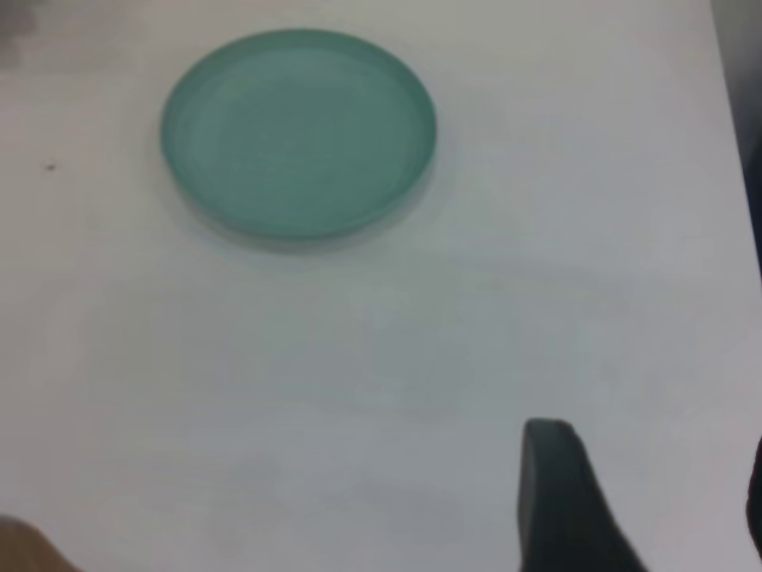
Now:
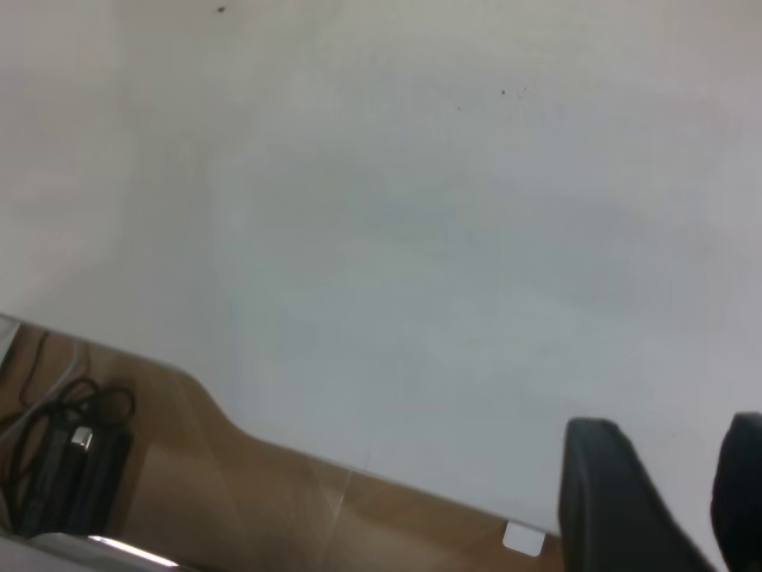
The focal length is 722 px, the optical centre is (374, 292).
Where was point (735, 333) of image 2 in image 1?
[550, 400]
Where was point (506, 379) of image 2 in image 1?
[353, 473]
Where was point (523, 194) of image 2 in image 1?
[349, 301]
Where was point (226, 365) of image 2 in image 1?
[66, 504]
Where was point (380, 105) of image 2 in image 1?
[209, 236]
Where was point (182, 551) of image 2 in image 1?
out of view
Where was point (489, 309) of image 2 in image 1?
[330, 408]
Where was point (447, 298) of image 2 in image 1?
[289, 404]
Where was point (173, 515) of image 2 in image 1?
out of view
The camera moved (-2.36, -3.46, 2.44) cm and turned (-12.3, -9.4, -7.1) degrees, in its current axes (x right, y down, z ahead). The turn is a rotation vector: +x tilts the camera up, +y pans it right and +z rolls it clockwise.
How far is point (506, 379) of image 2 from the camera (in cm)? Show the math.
Match in image 1: (353, 473)
Lens distortion: small
Without the rotation = (353, 473) rotated by (12.3, 9.4, 7.1) degrees = (459, 318)
Shift in y = 318 − 379 = -61 px
Pixels from centre = 318 − 292 = 26 px
Depth = (focal length × move down − pixels from centre × move ahead) ÷ shift = (722 × (-3.46) − 26 × 2.44) ÷ (-61) = (-2498.12 − 63.44) ÷ (-61) = -2561.56 ÷ (-61) = 42.0 cm
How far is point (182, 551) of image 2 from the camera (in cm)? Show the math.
Match in image 1: out of view, so can't triangulate
Estimated depth ≈ 125.8 cm
